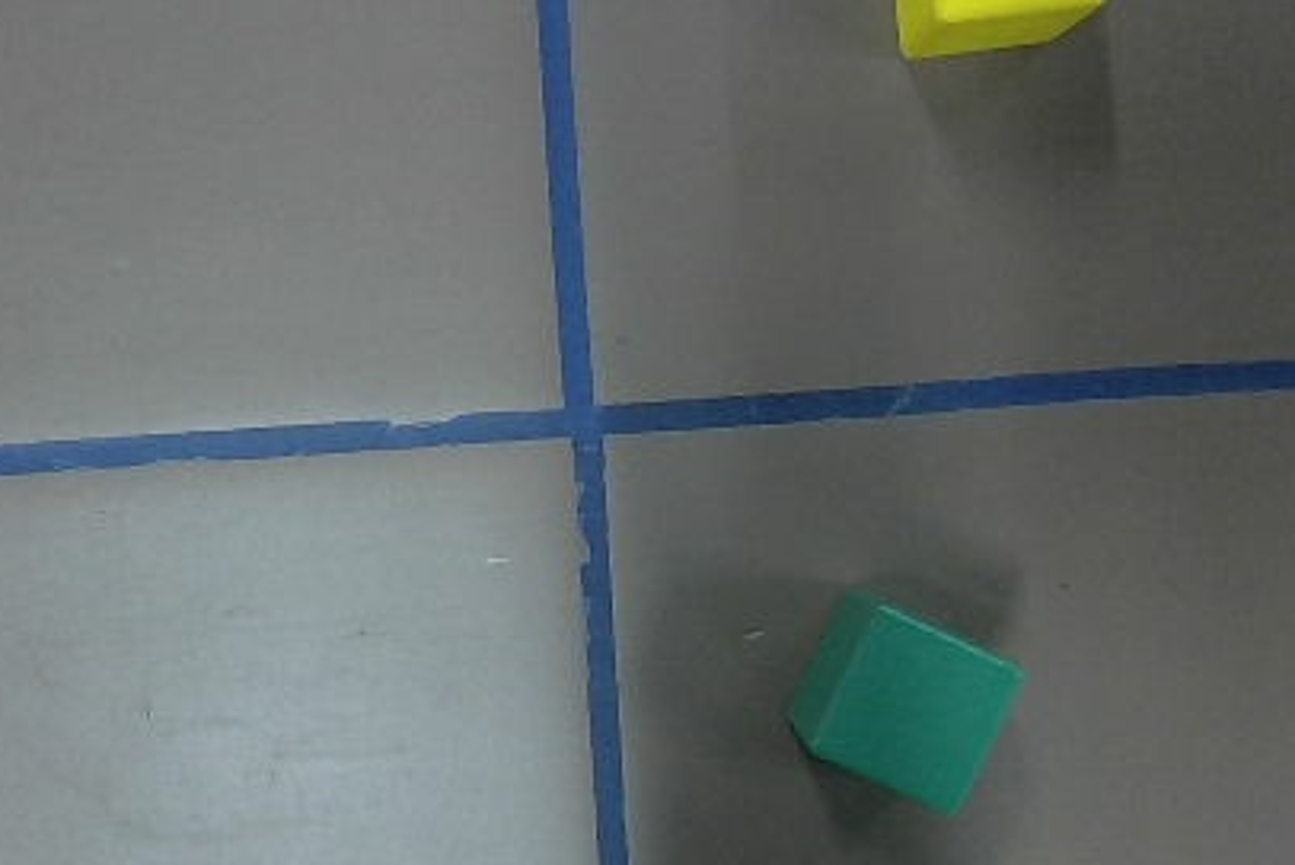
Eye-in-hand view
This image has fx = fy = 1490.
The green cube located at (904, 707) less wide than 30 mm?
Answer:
Nope.
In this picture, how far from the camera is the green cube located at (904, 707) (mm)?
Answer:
441 mm.
